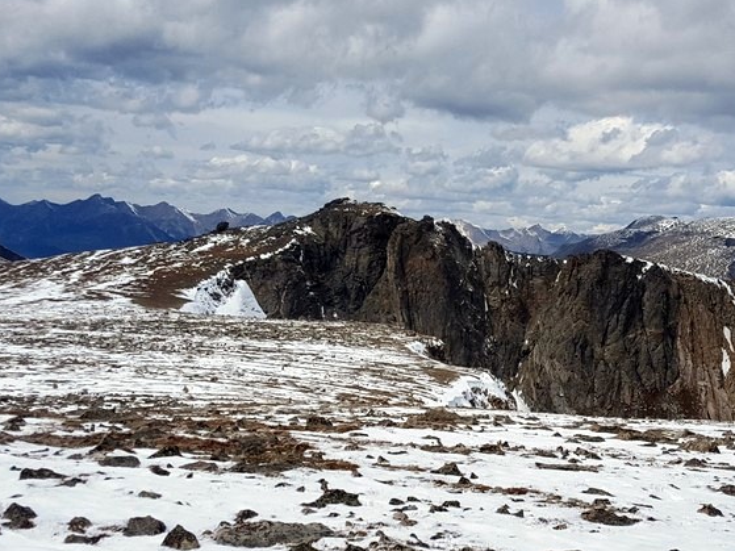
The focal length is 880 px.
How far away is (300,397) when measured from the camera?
38436 mm

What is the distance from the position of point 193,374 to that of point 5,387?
9607 mm

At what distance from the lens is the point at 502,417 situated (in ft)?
123

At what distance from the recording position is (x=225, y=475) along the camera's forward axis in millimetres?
21018

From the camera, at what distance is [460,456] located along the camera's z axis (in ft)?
83.1

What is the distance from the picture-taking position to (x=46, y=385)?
37025 mm

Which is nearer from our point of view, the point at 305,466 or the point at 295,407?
the point at 305,466

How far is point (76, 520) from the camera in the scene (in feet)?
53.2

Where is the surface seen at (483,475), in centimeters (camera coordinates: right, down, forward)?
(305, 523, 2265)

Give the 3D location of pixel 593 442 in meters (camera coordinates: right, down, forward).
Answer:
(8.01, 5.94, 30.34)

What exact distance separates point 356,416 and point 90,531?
18.7 meters

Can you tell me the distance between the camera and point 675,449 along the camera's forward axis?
29.0 meters

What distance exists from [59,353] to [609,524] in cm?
3810

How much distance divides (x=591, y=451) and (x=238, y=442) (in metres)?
11.0

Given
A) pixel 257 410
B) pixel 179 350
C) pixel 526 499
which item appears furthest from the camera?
pixel 179 350

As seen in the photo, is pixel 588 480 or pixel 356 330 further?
pixel 356 330

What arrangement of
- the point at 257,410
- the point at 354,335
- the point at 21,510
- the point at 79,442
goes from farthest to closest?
the point at 354,335 > the point at 257,410 > the point at 79,442 > the point at 21,510

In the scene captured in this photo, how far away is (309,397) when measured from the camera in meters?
38.7

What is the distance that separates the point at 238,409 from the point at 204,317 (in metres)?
45.6

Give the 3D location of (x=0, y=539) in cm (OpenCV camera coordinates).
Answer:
(-592, 434, 1505)

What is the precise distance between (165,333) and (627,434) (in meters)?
38.8

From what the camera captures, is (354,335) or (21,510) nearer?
(21,510)

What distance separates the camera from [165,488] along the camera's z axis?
63.0ft
